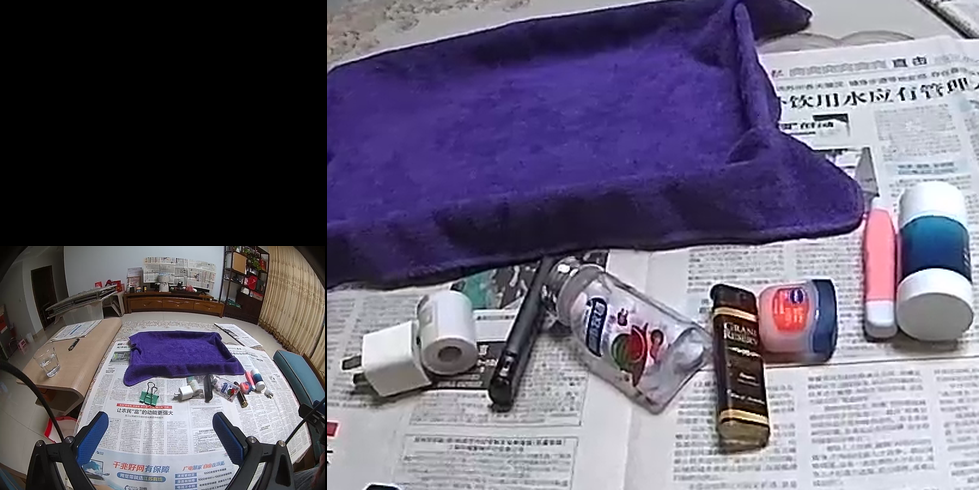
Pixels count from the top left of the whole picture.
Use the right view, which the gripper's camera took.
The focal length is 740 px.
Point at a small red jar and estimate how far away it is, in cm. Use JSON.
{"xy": [794, 321], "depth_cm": 33.0}
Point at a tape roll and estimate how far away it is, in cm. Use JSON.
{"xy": [447, 330], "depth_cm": 33.5}
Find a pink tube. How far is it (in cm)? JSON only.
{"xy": [877, 274], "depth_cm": 35.5}
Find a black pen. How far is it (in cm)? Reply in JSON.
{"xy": [518, 347], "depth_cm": 33.7}
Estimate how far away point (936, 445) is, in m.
0.302
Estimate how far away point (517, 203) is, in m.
0.375
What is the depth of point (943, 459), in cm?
29.7
